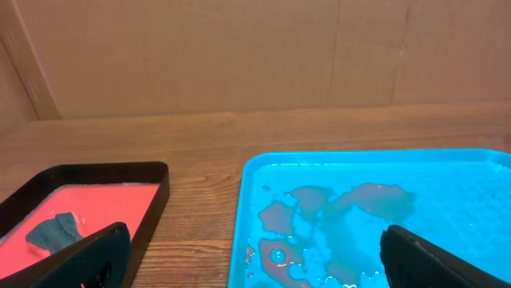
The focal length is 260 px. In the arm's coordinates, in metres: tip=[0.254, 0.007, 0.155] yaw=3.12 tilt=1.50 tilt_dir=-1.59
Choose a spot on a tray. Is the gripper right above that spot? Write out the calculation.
Tray: at (327, 197)
Going straight down, the gripper lands: below the image
Error right in the image ≈ 0.091 m
Error up in the image ≈ 0.199 m
Image right, in the arm's axes = (cos(yaw), sin(yaw)) = (cos(3.12), sin(3.12)) = (-1.000, 0.022)
Image up, in the arm's axes = (-sin(yaw), cos(yaw)) = (-0.022, -1.000)
Move = error right · image right + error up · image up = 0.091 · (-1.000, 0.022) + 0.199 · (-0.022, -1.000) = (-0.095, -0.197) m
Goal = tip + move = (0.254, 0.007) + (-0.095, -0.197) = (0.159, -0.190) m
Length of the move = √((-0.095)² + (-0.197)²) = 0.219 m
Lined up (within 0.02 m)? 0.219 ≥ 0.02, so no
